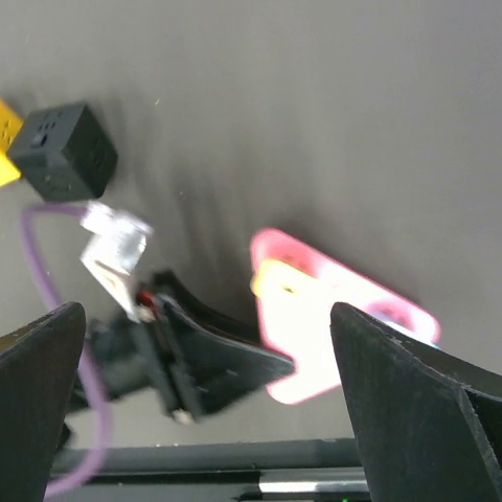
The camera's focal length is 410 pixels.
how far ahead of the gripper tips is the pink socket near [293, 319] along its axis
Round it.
Approx. 3 inches.
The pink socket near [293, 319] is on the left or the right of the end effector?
Right.
